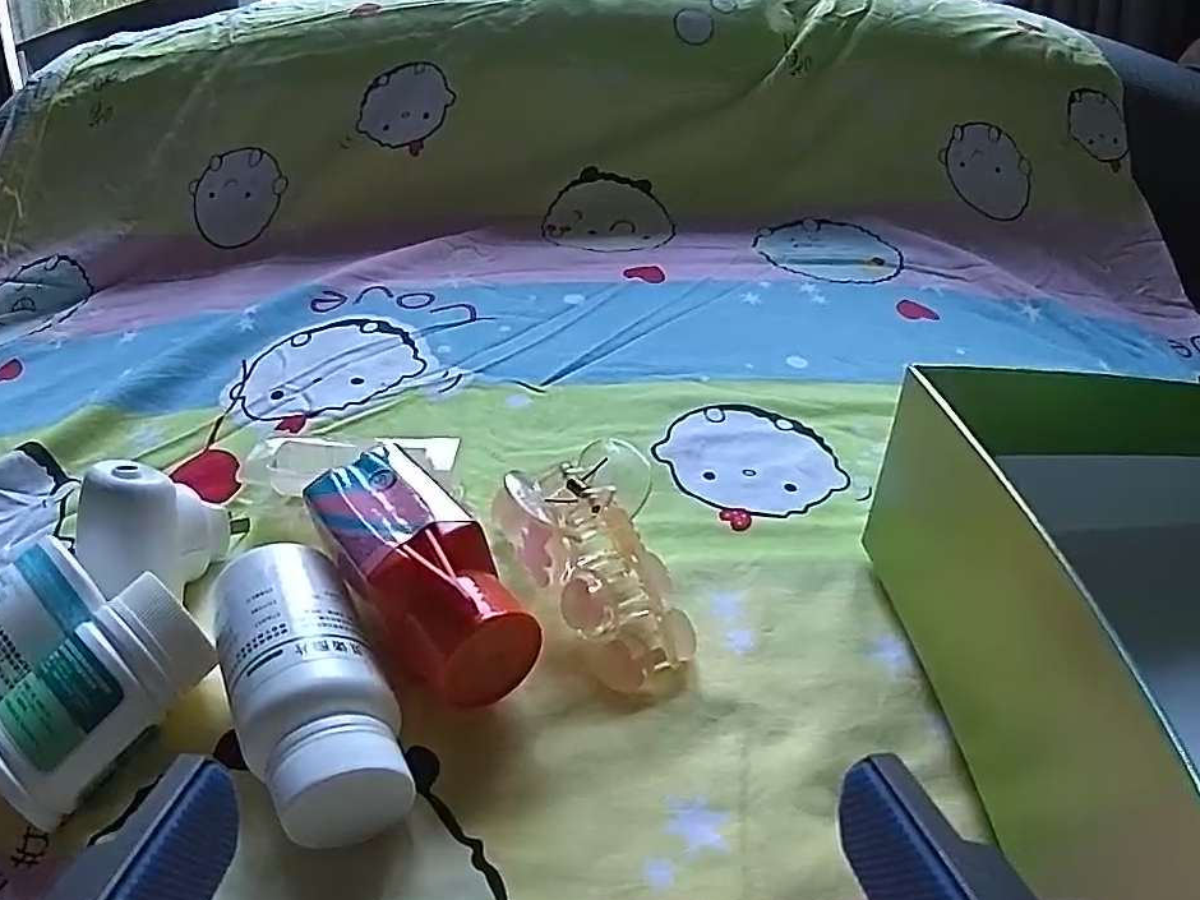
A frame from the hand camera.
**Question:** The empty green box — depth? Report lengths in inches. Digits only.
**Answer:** 8.4

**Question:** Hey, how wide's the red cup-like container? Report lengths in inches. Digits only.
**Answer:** 1.5

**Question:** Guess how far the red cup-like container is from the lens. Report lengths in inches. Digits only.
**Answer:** 8.1

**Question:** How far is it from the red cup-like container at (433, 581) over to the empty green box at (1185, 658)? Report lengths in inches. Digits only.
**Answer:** 10.3

